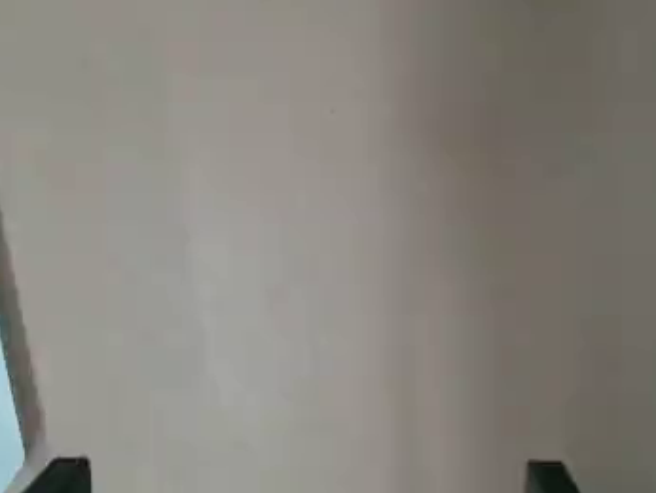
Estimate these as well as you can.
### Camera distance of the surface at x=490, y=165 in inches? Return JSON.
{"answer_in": 22.9}

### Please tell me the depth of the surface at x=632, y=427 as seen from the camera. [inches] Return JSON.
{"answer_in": 24.1}

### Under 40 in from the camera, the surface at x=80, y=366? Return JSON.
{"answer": true}

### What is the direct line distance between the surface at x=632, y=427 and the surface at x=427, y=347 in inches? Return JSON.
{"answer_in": 7.4}

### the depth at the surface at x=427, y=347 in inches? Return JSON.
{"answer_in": 23.9}

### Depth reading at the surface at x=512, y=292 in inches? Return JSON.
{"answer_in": 23.6}

